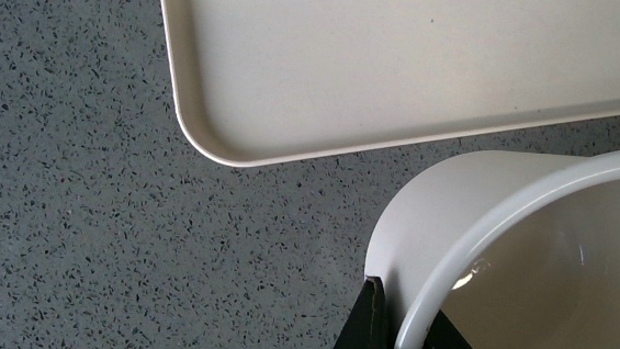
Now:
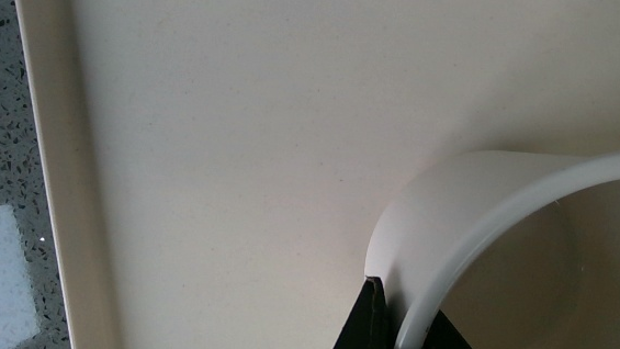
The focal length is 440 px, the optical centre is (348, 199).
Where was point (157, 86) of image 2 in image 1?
out of view
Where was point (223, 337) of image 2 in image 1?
[279, 92]
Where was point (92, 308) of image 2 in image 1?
[185, 64]
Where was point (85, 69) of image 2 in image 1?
out of view
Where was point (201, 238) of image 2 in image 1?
[262, 22]
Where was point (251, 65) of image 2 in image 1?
out of view
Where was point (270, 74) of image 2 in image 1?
out of view
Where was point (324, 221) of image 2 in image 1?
[348, 11]
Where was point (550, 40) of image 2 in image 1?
out of view
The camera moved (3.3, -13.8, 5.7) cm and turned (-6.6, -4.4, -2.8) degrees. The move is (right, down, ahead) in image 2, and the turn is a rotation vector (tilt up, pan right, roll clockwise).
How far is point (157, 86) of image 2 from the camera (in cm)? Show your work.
Same point in image 1: out of view, so can't triangulate
Depth by eye ≈ 16.4 cm
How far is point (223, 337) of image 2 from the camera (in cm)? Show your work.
Same point in image 1: (279, 92)
Lens distortion: small
Corrected for the turn = (279, 92) rotated by (6.6, 4.4, 2.8) degrees = (318, 35)
Disparity in y = 35 − 337 = -302 px
Pixels from centre = 35 − 199 = -164 px
Depth = (focal length × move down − pixels from centre × move ahead) / disparity = (440 × (-13.8) − (-164) × 5.7) / (-302) = (-6072 − (-934.8)) / (-302) = -5137.2 / (-302) = 17.0 cm
